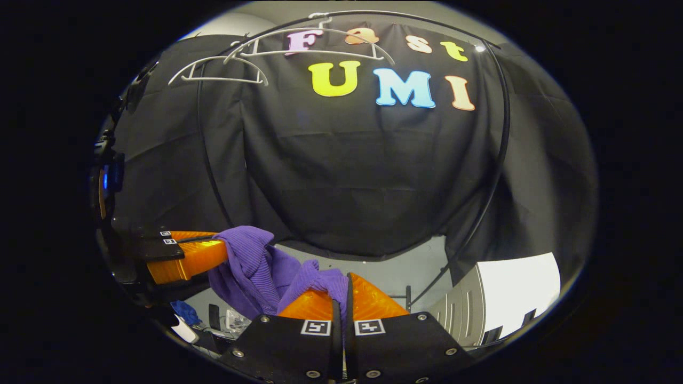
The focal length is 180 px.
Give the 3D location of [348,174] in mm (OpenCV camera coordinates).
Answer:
(40, -140, 1002)

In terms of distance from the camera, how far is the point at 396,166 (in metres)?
0.95

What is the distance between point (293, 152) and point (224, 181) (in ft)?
1.59

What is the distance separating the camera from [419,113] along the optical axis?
806mm

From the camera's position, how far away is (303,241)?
133.8cm

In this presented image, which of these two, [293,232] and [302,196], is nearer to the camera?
[302,196]

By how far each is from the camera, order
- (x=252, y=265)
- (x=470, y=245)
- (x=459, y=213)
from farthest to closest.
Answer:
(x=459, y=213) → (x=470, y=245) → (x=252, y=265)

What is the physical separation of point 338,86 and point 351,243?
3.980 ft

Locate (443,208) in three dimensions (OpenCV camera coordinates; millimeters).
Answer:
(766, 113, 1114)

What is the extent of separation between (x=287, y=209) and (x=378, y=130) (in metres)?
0.85

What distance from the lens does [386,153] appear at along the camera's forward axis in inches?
36.48

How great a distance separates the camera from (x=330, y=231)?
121.4cm

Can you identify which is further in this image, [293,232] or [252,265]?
[293,232]

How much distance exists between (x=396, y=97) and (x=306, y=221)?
3.636ft

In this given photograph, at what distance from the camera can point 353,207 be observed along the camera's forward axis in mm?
1096

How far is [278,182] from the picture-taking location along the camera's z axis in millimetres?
1087

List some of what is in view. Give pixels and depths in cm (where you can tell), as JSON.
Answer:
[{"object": "white hangers", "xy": [219, 66]}, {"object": "black garment rack", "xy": [507, 127]}, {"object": "purple garment", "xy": [256, 266], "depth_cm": 16.8}]

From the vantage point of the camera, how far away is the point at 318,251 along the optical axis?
1264 millimetres
